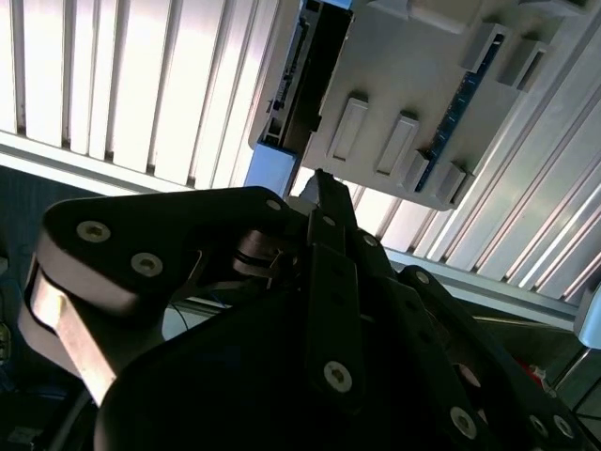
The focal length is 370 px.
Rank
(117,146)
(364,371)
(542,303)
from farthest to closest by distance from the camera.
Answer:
(542,303), (117,146), (364,371)

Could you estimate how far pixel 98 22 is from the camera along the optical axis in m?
0.294

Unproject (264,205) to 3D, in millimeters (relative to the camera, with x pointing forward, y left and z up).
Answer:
(112, 11, 5)

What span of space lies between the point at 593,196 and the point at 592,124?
7.7cm

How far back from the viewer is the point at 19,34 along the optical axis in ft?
0.981

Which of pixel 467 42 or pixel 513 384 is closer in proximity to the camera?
pixel 513 384

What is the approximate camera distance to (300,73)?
16.8 cm

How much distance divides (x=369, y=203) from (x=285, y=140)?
203mm

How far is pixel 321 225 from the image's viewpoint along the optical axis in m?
0.116

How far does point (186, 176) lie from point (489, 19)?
29.0 centimetres

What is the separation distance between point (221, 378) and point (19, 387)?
7.441ft

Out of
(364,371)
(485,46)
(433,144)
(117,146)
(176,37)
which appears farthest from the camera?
(117,146)

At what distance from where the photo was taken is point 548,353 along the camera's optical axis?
1438 mm

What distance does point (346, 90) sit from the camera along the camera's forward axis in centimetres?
30.8

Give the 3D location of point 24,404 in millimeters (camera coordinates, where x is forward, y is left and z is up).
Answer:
(1650, 1231, -812)

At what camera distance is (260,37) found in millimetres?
299

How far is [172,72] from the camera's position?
313 mm

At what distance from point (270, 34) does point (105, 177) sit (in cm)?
21.0

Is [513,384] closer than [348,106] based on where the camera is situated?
Yes

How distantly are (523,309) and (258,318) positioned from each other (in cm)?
45.6

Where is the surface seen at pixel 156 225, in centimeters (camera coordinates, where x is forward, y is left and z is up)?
(8.5, 3.3, -0.1)

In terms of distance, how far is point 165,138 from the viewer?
0.342 m

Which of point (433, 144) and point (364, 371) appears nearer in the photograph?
point (364, 371)
